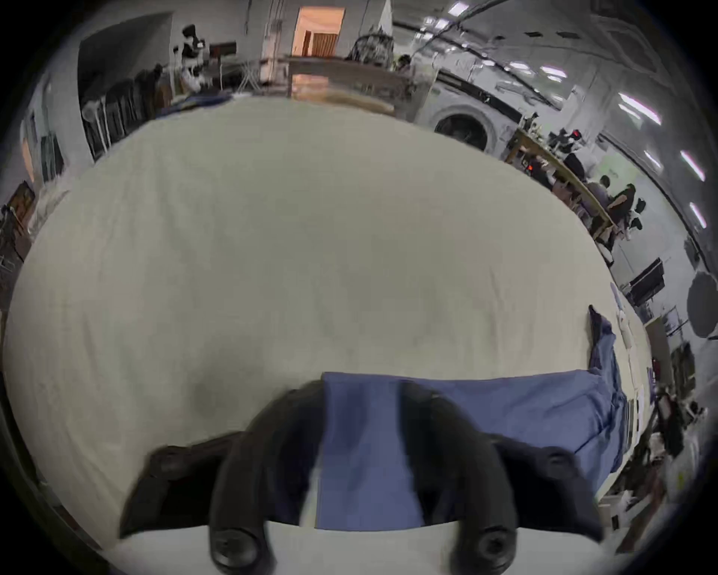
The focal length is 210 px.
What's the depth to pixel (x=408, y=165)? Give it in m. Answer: 0.360 m.
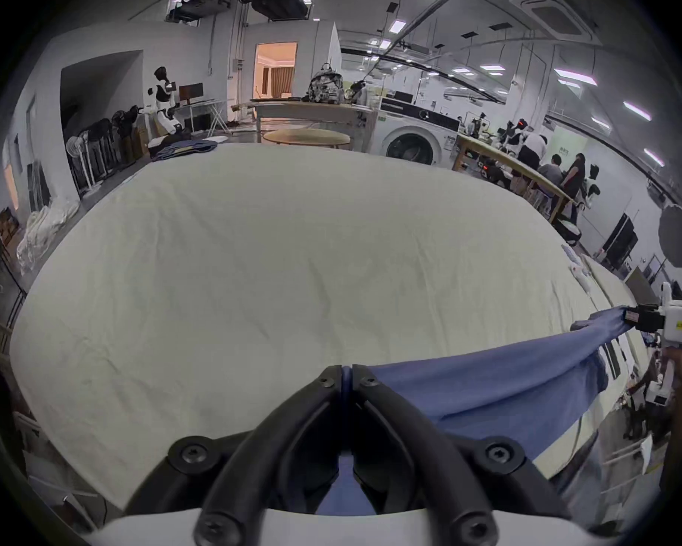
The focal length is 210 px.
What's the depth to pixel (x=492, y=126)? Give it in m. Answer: 4.301 m.
